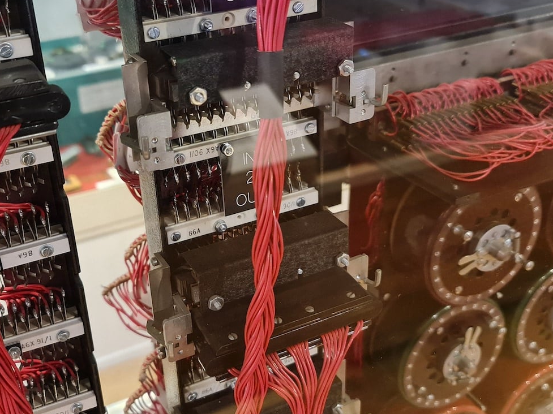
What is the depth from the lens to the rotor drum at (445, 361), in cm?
67.2
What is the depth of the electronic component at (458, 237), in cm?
60.4
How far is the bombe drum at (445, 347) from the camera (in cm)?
67.2
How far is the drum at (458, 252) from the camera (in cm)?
60.4
